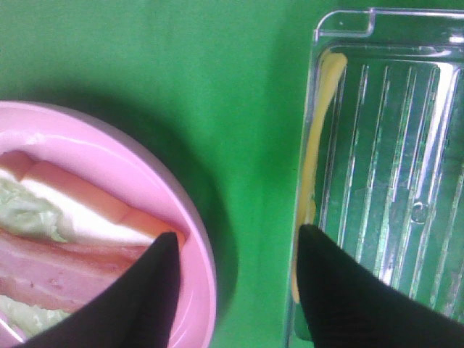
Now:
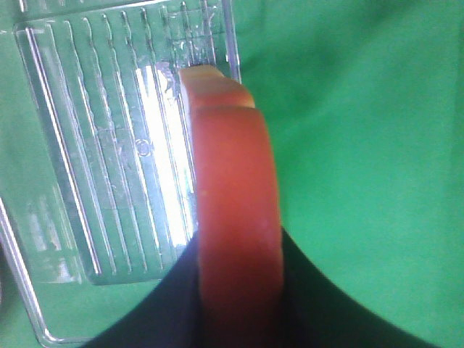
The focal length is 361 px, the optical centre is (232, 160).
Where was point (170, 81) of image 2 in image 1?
out of view
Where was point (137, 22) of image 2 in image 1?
out of view
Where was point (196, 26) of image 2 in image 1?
out of view
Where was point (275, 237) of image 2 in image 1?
moved
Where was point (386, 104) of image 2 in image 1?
out of view
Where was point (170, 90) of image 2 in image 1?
out of view
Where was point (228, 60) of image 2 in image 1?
out of view
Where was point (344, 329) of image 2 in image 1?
on the gripper
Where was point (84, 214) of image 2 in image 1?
hidden
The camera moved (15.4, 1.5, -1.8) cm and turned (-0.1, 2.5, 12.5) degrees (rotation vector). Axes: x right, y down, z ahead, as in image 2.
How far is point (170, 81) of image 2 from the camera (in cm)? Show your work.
In image 1: out of view, so can't triangulate
Estimated depth ≈ 21.1 cm
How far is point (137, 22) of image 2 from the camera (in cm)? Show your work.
In image 1: out of view, so can't triangulate
Estimated depth ≈ 20.3 cm
